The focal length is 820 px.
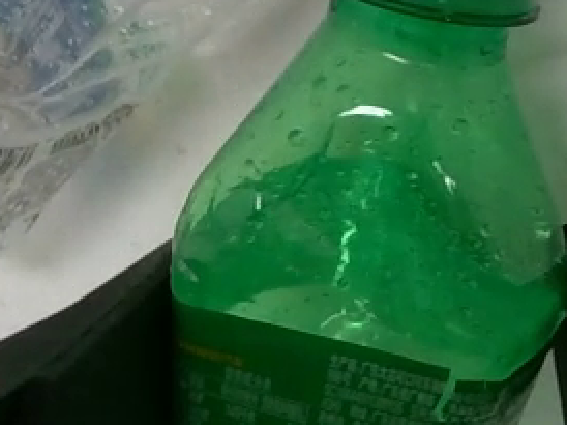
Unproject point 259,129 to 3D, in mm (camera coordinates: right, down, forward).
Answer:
(-3, -12, 118)

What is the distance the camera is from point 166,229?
0.210 meters

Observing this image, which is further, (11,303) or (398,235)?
(11,303)

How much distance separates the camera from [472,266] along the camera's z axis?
0.109 meters

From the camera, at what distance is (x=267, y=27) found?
16.9 centimetres

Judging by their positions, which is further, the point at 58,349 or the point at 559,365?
the point at 559,365

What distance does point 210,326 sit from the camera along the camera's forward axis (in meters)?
0.117

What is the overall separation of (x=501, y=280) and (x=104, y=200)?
13.4cm

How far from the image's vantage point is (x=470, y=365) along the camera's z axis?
10.8 centimetres

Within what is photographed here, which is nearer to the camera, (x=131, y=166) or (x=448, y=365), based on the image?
(x=448, y=365)

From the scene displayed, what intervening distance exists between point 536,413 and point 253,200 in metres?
0.084

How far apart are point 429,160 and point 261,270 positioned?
0.027m

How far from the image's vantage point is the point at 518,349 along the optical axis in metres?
0.113

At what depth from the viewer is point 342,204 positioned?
10.7 centimetres

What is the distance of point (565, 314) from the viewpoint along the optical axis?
0.123 metres

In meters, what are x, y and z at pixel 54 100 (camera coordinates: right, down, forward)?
(-0.038, -0.019, 0.144)

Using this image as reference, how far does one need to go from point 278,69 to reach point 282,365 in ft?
0.256

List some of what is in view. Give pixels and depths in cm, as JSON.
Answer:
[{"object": "green bottle", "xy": [363, 326], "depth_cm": 10.6}]
